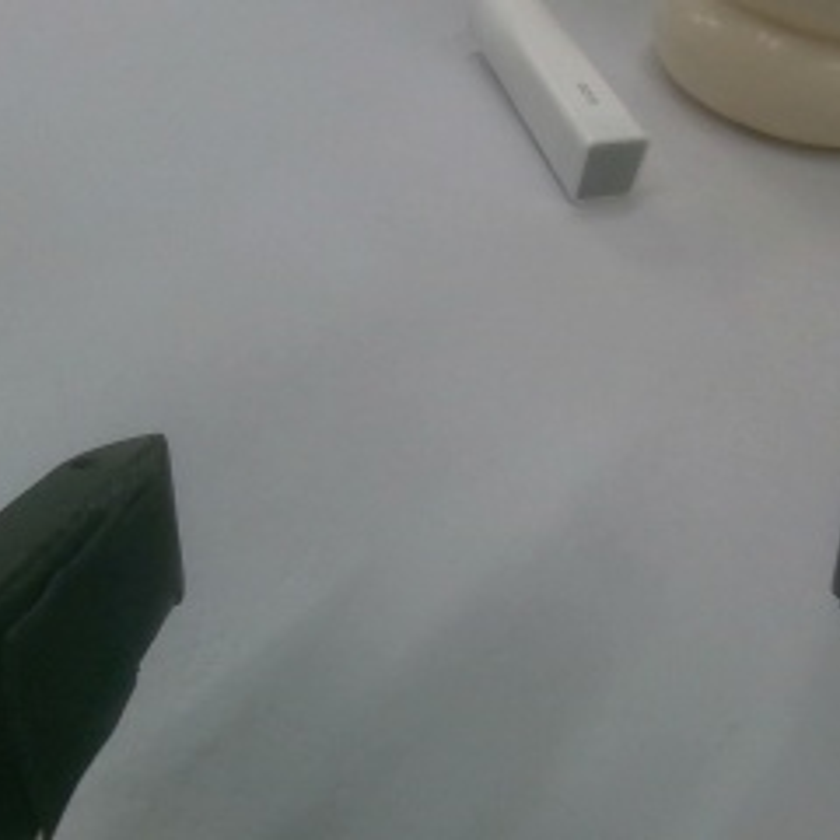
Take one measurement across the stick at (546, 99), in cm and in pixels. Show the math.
Physical span ≈ 2.5 cm
Edge pixels: (518, 118), (594, 67)
Span in pixels = √((594 − 518)² + (118 − 67)²) = 92 px
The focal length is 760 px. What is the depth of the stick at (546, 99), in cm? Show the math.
Depth = focal length × physical span / span in pixels = 760 × 2.5 / 92 = 20.7 cm
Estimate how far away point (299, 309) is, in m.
0.176
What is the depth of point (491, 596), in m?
0.136
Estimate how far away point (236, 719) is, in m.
0.119
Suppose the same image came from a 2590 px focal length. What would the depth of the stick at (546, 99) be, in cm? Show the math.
Depth = focal length × physical span / span in pixels = 2590 × 2.5 / 92 = 70.4 cm
